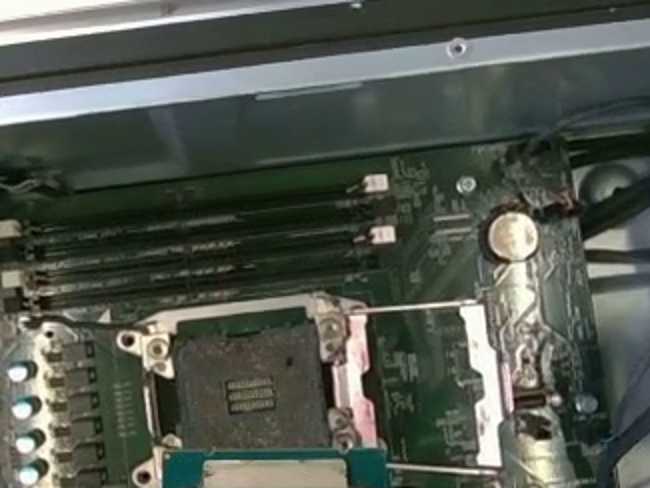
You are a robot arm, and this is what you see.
Pixel column 279, row 309 sits thirteen inches from the camera.
Pixel column 549, row 255 is at a depth of thirteen inches.
Checking pixel column 349, row 69 against pixel column 131, row 263, the one with less depth is pixel column 349, row 69.
